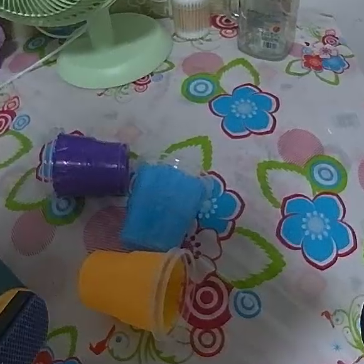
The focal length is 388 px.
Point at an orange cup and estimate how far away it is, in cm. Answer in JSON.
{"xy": [130, 288], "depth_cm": 28.0}
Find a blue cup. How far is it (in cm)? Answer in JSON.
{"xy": [163, 205], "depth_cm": 33.0}
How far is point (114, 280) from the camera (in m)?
0.289
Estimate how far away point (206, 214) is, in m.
0.386
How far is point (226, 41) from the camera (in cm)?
55.2
